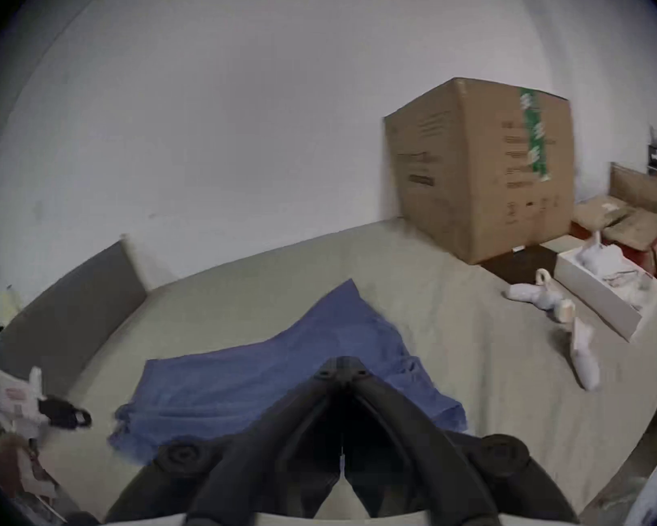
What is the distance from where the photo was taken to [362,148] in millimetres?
971

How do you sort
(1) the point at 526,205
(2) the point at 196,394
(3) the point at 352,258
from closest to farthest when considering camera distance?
(2) the point at 196,394, (1) the point at 526,205, (3) the point at 352,258

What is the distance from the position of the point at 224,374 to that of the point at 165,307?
625mm

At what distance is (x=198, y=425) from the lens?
303mm

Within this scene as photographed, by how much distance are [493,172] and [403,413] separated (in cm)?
62.1

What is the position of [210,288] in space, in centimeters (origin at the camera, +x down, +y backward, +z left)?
(10.4, -86.9, 49.0)

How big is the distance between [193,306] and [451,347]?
0.830m

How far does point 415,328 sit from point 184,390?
50.9cm

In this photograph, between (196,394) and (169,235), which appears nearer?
(196,394)

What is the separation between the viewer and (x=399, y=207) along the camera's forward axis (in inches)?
43.02

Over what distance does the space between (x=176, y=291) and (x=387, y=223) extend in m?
1.070

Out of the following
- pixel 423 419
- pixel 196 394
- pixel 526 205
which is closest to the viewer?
pixel 423 419

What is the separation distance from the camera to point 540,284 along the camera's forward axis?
14.65 inches

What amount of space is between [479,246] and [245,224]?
3.230ft

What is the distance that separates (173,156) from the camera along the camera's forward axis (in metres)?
0.894

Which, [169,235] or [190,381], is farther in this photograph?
[169,235]

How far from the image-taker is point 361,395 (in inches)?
3.10

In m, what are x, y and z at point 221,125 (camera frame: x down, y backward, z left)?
(-0.632, -0.871, 0.503)

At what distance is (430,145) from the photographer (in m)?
0.614

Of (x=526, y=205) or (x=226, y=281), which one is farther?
(x=226, y=281)

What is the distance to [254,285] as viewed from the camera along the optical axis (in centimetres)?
78.3

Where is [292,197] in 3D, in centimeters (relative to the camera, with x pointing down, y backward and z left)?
(-30.7, -103.6, 17.0)

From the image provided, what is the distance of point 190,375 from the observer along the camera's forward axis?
42.6 centimetres
